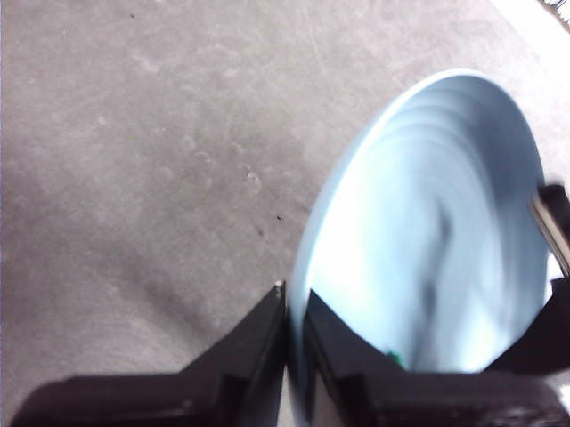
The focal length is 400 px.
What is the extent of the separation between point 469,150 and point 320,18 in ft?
1.270

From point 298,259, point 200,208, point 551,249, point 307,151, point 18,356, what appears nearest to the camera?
point 298,259

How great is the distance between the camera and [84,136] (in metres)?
0.334

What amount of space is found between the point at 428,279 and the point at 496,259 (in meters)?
0.052

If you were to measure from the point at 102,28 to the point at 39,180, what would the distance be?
17.0 cm

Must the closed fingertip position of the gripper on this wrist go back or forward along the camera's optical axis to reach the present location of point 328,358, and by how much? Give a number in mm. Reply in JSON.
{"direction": "back", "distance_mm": 49}

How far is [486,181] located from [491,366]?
9.4cm

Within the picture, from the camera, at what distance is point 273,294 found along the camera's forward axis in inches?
4.70

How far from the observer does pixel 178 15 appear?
1.402 ft

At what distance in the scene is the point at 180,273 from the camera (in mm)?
318

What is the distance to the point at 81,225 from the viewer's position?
0.304 meters

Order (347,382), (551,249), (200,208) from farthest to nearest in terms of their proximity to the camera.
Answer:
1. (200,208)
2. (551,249)
3. (347,382)

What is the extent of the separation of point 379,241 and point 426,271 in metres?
0.036

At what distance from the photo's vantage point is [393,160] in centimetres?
17.9

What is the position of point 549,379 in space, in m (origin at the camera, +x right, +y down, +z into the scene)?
(0.118, 0.076, 0.186)

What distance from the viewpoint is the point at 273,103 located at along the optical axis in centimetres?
43.3

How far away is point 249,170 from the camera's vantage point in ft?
1.271

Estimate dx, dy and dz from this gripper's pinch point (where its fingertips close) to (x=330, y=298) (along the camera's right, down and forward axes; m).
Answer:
(0.015, 0.006, 0.022)

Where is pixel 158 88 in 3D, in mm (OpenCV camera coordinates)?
(-125, -119, 382)

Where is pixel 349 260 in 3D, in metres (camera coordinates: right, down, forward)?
(0.024, 0.019, 0.165)

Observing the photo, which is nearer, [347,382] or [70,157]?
[347,382]

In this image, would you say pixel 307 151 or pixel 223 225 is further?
pixel 307 151

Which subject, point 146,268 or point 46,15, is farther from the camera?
point 46,15

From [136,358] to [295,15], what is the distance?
428mm

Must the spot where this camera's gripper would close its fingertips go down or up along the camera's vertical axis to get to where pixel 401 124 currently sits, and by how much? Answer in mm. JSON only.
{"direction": "up", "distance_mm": 66}

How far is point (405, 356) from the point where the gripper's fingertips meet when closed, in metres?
0.080

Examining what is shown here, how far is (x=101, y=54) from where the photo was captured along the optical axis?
372mm
